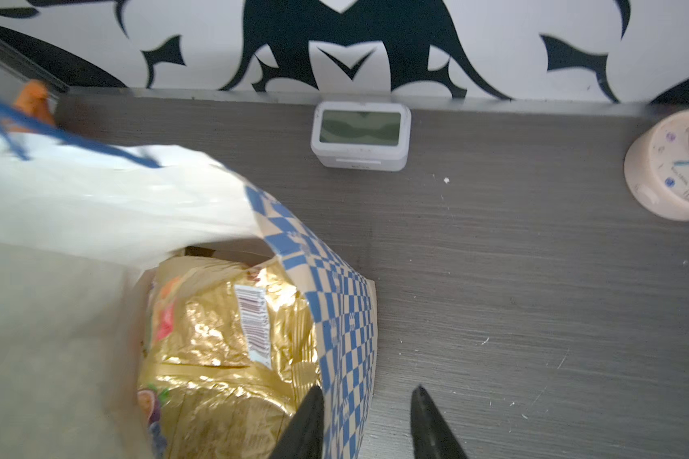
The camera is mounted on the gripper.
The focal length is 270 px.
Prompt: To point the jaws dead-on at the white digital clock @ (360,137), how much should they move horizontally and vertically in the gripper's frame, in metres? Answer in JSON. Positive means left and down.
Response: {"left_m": 0.022, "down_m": -0.044}

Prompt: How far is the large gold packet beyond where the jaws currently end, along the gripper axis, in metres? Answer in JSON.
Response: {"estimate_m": 0.074}

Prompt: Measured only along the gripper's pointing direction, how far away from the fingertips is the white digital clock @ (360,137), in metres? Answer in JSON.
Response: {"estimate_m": 0.328}

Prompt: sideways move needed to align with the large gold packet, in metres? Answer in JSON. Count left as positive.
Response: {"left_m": 0.103}

